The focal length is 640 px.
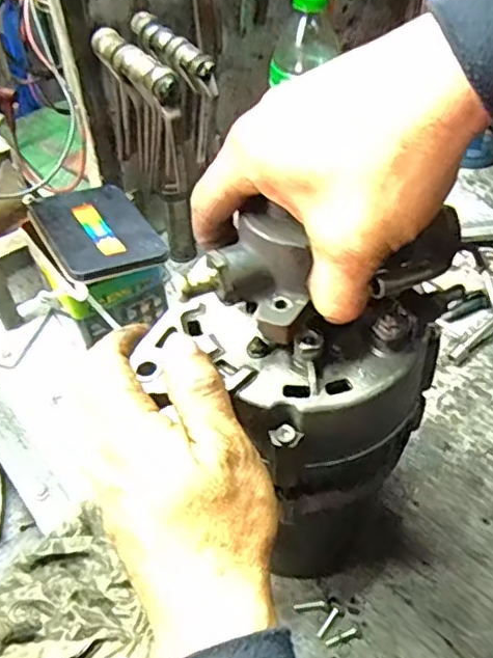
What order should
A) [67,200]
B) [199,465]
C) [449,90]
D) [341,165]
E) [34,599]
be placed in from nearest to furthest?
[449,90] → [341,165] → [199,465] → [34,599] → [67,200]

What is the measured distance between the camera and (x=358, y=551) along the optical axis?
516 millimetres

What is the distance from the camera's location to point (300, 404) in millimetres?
304

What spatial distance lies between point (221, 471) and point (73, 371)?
15.44 inches

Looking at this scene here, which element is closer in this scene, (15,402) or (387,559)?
(387,559)

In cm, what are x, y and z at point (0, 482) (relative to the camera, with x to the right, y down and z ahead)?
(-22.3, 13.9, 59.6)

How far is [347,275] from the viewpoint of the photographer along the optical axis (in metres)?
0.256

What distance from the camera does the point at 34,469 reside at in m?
0.581

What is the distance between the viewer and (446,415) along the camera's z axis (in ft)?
1.949

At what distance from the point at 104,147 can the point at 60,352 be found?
220 mm

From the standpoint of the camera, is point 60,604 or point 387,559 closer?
point 60,604

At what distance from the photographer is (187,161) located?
579mm

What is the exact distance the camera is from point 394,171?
0.230 metres

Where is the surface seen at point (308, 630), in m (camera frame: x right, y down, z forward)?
(0.046, 0.220, 0.479)

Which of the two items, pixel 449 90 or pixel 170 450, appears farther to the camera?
pixel 170 450

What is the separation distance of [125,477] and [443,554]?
0.326m

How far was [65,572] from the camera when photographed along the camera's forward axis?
0.482 m

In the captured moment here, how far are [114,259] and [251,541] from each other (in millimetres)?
346

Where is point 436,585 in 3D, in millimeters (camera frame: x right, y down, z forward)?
(145, 196, 496)

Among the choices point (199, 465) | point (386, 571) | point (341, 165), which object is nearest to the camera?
point (341, 165)

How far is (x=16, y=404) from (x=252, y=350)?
389 mm

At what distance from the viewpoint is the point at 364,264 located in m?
0.251
